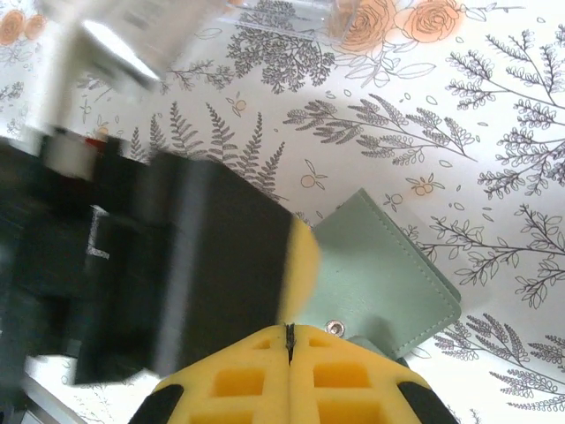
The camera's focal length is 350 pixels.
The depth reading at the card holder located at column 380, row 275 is 16.1 cm.
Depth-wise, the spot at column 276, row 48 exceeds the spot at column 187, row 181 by 13.8 cm.
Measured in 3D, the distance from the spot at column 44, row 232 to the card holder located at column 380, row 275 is 13.2 cm.
